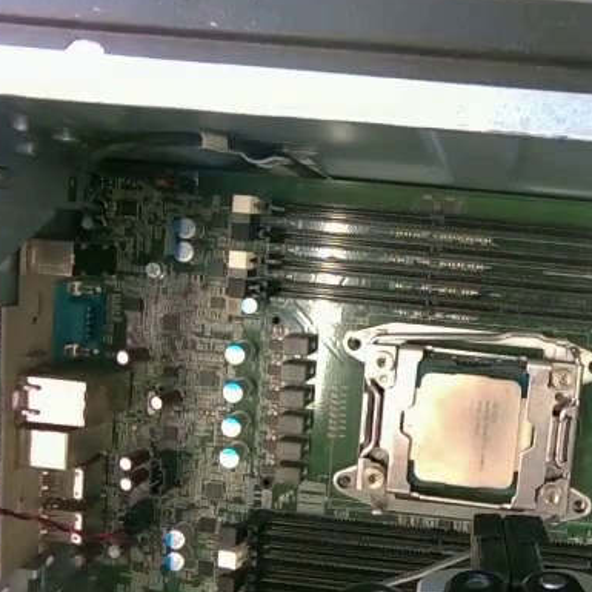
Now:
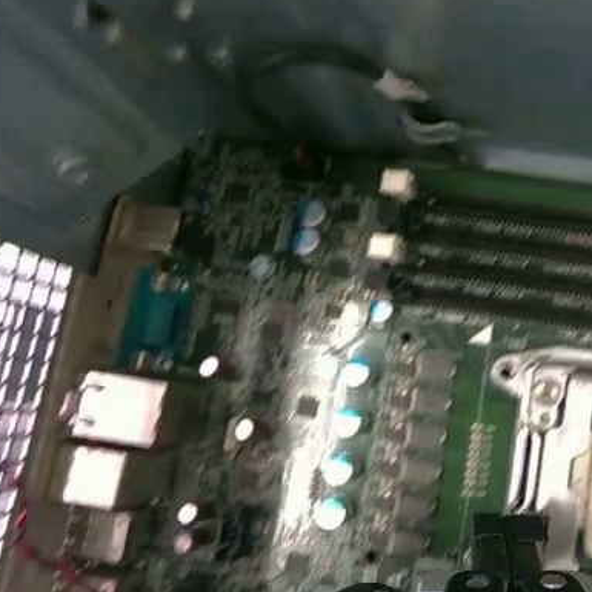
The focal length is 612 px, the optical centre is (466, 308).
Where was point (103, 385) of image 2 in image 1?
[40, 385]
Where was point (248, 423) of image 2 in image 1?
[157, 398]
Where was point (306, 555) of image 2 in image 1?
[220, 484]
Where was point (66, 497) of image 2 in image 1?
[32, 463]
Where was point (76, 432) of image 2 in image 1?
[28, 420]
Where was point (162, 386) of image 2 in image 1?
[83, 384]
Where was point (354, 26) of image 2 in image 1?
[160, 121]
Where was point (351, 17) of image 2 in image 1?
[153, 119]
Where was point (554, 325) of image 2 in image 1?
[390, 304]
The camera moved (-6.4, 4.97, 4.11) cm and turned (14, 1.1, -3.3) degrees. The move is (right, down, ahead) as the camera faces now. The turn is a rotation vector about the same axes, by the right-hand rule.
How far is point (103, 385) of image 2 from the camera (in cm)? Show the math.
Same point in image 1: (40, 385)
Lens distortion: too large to triangulate
Depth by eye ≈ 16.2 cm
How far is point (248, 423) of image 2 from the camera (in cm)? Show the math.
Same point in image 1: (157, 398)
Lens distortion: small
Without the rotation = (157, 398) rotated by (-14, -1.1, 3.3) degrees = (111, 541)
Disparity in x = 111 − 248 = -137 px
Pixels from centre = 111 − 466 = -355 px
Depth = (focal length × move right − pixels from centre × move ahead) ÷ disparity = (612 × (-6.4) − (-355) × 4.11) ÷ (-137) = (-3916.8 − (-1459.05)) ÷ (-137) = -2457.75 ÷ (-137) = 17.9 cm
